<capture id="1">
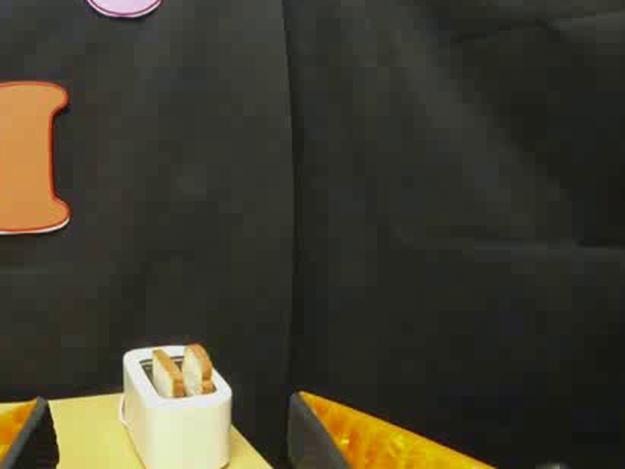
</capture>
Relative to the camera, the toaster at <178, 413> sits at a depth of 0.546 meters.
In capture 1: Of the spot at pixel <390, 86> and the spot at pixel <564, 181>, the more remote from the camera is the spot at pixel <390, 86>.
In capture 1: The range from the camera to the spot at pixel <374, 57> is 0.853 meters.
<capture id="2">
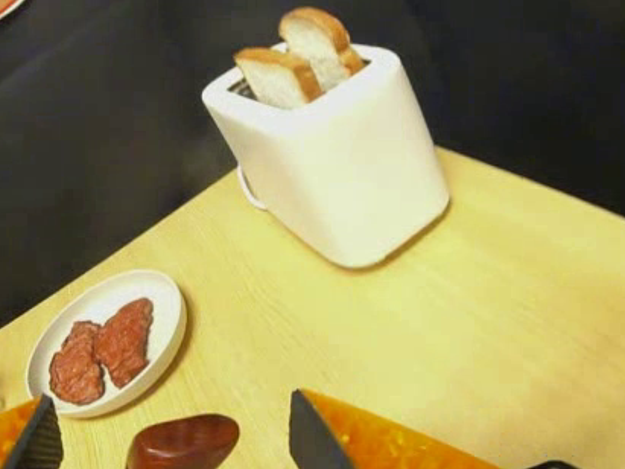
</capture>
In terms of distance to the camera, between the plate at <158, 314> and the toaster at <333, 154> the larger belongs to the plate.
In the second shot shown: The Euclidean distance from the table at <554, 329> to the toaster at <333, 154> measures 0.198 meters.
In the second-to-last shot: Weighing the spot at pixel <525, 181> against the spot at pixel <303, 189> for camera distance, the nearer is the spot at pixel <525, 181>.
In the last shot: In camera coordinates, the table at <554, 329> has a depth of 0.285 meters.
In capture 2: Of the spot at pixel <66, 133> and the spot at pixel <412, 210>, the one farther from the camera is the spot at pixel <66, 133>.
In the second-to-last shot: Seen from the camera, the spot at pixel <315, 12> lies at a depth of 0.934 meters.
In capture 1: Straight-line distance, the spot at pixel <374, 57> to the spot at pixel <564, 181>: 0.435 meters.
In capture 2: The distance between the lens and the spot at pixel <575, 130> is 0.627 meters.
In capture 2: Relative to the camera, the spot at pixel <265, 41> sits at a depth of 0.572 meters.
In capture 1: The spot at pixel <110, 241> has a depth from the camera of 0.816 meters.
